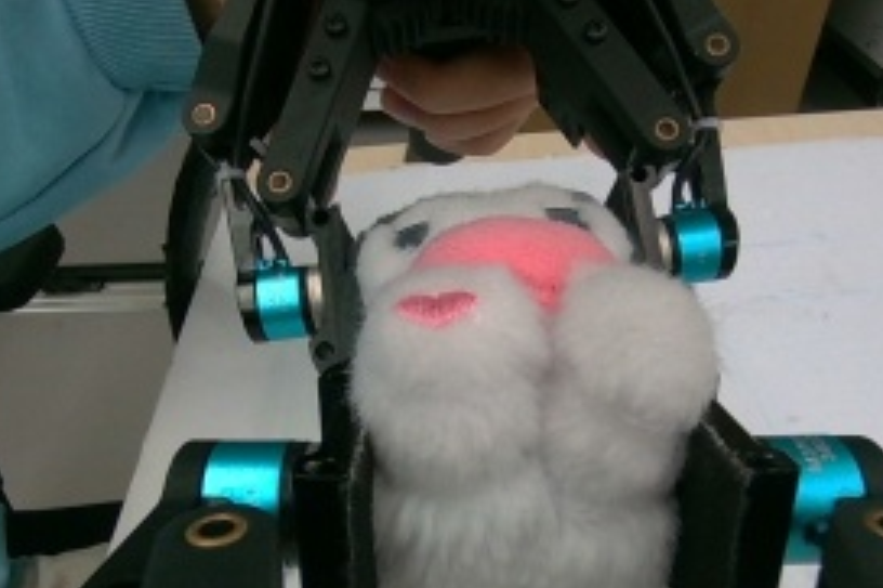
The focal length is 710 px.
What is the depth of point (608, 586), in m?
0.081
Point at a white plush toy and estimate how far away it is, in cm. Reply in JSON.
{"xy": [537, 362], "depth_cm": 7.5}
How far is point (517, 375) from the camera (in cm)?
7.4
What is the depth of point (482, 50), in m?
0.182
